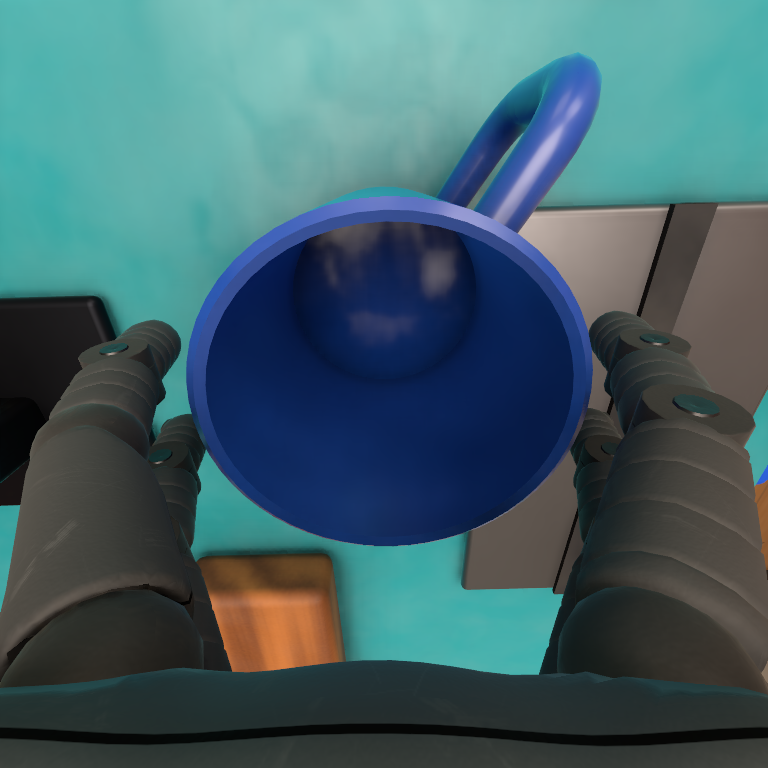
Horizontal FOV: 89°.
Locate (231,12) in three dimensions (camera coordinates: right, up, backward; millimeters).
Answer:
(-49, 120, -125)

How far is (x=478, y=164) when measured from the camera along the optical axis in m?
0.121

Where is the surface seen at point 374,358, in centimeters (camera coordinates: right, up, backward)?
(-0.4, 1.2, -18.0)

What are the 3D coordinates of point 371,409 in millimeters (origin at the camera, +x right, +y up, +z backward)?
(-5, -11, -162)

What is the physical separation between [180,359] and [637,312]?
20.9 cm

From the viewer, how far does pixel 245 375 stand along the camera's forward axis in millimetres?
110

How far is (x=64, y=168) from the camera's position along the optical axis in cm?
14.6

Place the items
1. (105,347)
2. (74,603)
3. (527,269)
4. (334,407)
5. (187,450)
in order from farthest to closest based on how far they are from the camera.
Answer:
(334,407)
(187,450)
(105,347)
(527,269)
(74,603)

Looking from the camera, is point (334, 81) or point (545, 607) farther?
point (545, 607)

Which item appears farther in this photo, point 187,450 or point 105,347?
point 187,450

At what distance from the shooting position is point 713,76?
0.443ft

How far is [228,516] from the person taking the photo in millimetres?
237

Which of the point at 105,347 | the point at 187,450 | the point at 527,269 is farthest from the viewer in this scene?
the point at 187,450

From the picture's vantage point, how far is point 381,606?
28.5cm

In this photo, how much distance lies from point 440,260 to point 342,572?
215 mm

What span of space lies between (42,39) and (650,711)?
8.53 inches

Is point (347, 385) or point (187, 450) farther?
point (347, 385)

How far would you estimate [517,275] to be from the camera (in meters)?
0.091

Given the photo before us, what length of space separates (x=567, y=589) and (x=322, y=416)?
9.3 cm

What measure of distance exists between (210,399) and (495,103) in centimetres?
14.0

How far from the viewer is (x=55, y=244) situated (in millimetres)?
159

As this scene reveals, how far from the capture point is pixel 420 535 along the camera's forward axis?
10.8 cm

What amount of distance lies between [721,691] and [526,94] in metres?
0.111
